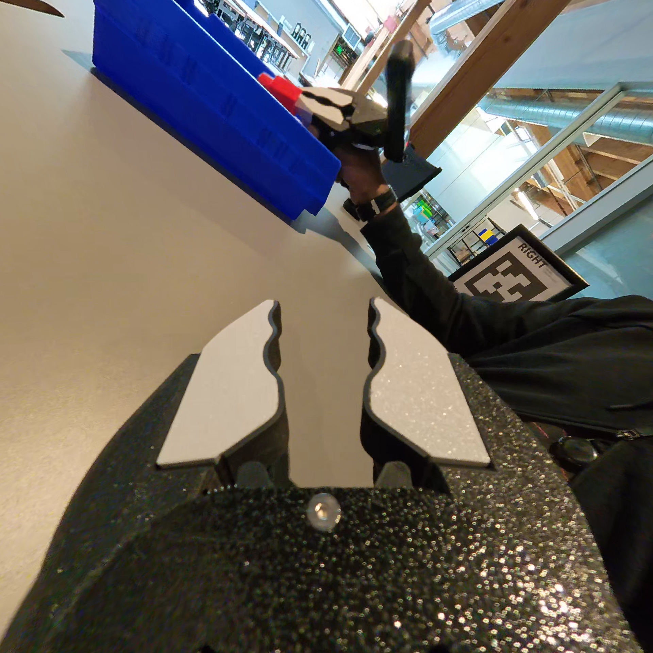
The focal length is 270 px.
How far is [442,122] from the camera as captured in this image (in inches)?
55.98

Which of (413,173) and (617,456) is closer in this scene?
(617,456)

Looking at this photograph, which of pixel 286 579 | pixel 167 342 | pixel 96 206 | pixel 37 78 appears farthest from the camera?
pixel 37 78

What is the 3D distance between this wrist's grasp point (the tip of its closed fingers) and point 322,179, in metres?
0.277

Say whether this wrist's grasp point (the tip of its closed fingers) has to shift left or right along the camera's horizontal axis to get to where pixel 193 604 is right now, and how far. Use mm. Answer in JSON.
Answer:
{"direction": "left", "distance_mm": 19}

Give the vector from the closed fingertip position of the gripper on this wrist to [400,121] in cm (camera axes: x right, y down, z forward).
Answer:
(9.6, -25.7, 21.2)

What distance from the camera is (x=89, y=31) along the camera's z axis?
34.2 cm

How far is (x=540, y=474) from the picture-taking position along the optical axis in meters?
0.061

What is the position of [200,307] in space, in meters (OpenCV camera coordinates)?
(-0.090, -0.013, 0.195)

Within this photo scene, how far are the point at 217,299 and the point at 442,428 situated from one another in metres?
0.187

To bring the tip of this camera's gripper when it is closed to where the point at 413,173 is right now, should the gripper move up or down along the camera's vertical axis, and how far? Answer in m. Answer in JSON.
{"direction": "up", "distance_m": 0.524}

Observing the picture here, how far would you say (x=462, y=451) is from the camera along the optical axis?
65mm

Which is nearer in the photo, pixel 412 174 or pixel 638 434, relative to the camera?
pixel 638 434

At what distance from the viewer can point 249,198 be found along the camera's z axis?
0.353 m

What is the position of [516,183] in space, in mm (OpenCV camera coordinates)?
(1810, -1368, 2615)

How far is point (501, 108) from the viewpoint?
377.8 cm

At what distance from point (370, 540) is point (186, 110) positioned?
42.7 centimetres

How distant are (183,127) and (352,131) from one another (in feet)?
0.704

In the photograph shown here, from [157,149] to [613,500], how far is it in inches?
21.52

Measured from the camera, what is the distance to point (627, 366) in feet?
1.030

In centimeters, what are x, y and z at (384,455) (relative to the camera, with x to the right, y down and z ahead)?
(1.5, 3.4, 7.2)

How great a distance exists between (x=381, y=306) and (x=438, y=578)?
9.2 centimetres

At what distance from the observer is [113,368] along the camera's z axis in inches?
5.40

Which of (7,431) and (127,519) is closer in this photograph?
(127,519)

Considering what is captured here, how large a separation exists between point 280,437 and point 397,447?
0.030 metres

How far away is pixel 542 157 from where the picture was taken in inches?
97.11

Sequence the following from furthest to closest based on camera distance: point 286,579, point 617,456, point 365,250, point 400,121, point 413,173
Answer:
point 413,173
point 365,250
point 400,121
point 617,456
point 286,579
